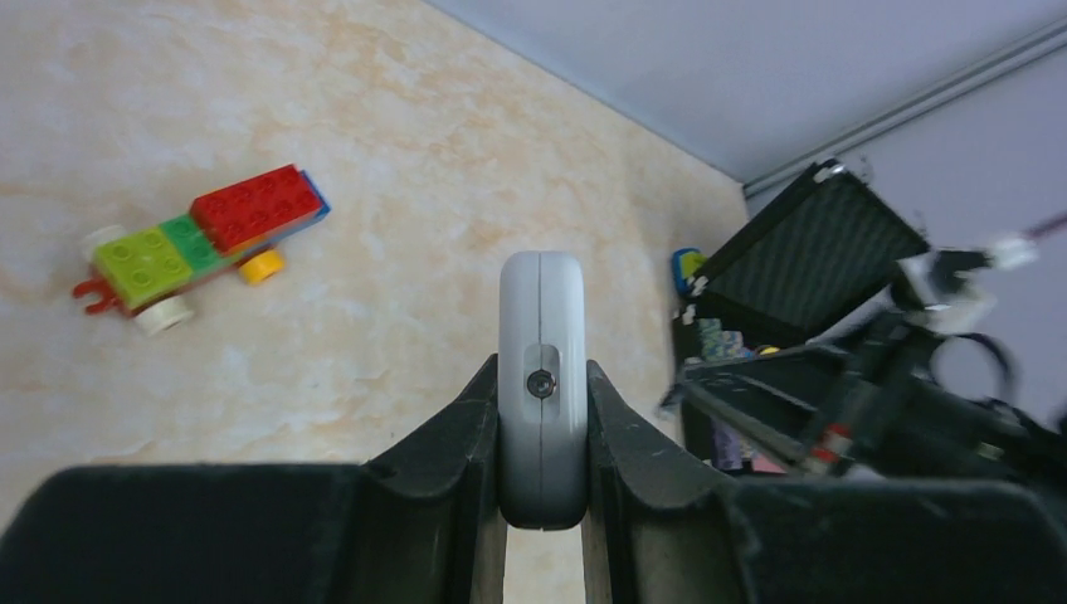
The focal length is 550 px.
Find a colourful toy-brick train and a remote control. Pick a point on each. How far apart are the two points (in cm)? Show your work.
Colourful toy-brick train: pixel (201, 246), depth ≈ 30.1 cm
Remote control: pixel (541, 340), depth ≈ 10.5 cm
Difference in the image plane ≈ 19.4 cm
Depth difference = 30.1 - 10.5 = 19.6 cm
Straight-line distance = sqrt(difference in the image plane^2 + depth difference^2) = sqrt(19.4^2 + 19.6^2) = 27.6 cm
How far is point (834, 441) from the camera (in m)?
0.269
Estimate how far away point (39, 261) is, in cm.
29.2
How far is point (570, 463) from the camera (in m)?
0.100
